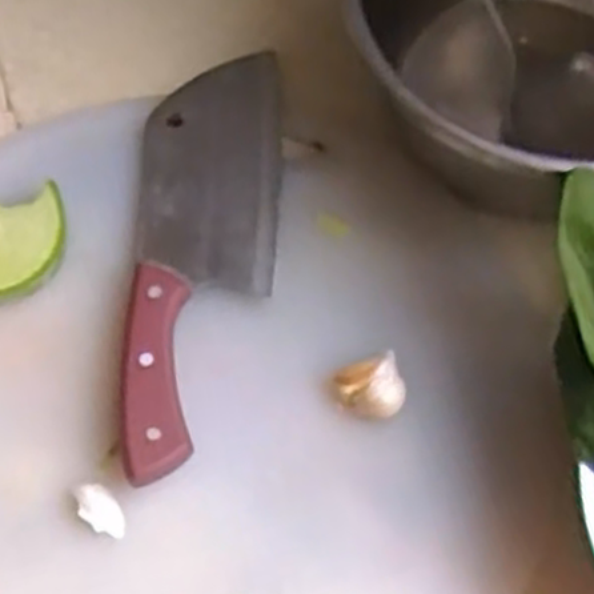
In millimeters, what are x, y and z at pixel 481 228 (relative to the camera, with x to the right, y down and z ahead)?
(103, -38, 581)

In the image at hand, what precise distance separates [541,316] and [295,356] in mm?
137

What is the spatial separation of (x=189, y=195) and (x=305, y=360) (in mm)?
116

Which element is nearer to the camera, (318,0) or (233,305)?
(233,305)

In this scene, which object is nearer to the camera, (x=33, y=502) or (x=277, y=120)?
(x=33, y=502)

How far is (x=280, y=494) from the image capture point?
497 millimetres

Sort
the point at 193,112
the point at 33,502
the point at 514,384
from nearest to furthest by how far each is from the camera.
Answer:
the point at 33,502 → the point at 514,384 → the point at 193,112

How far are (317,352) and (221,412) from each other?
61 mm

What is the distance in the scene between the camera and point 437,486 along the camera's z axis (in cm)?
51.5

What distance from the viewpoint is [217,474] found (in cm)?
50.2

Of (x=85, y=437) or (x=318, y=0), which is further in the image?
(x=318, y=0)

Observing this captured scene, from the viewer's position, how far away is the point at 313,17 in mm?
631

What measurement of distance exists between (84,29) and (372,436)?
1.042 ft

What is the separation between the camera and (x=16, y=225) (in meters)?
0.55

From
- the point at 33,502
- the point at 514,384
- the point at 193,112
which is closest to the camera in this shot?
the point at 33,502

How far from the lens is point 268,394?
52.3 cm

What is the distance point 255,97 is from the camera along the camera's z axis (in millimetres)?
612

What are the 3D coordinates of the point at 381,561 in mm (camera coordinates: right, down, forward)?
(41, 128, 488)

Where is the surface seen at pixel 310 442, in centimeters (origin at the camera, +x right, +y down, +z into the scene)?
(0.7, 7.4, 51.5)

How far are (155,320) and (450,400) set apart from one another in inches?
6.31

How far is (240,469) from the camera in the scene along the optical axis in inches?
19.82

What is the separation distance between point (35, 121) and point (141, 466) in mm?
240

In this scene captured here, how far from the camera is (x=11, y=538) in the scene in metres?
0.48
